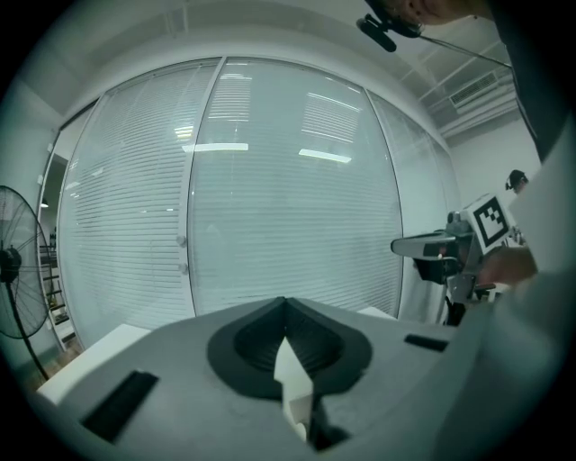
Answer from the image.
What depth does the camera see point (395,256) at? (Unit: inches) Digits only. 25.7
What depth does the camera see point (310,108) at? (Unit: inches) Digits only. 22.4
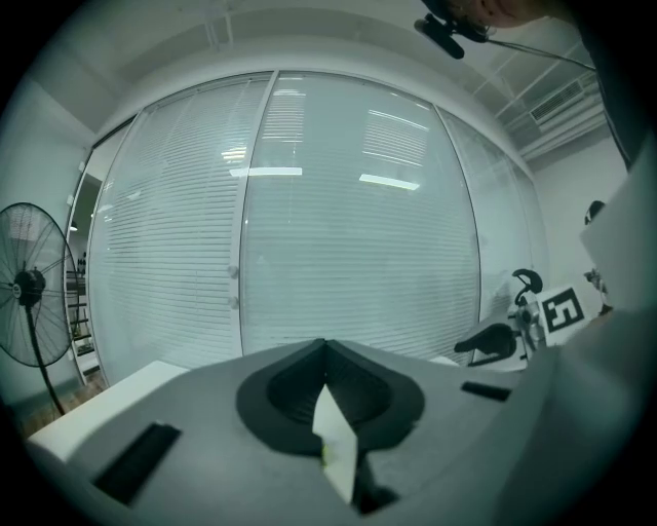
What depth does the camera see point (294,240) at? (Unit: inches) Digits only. 19.0
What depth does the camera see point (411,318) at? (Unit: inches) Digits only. 20.7
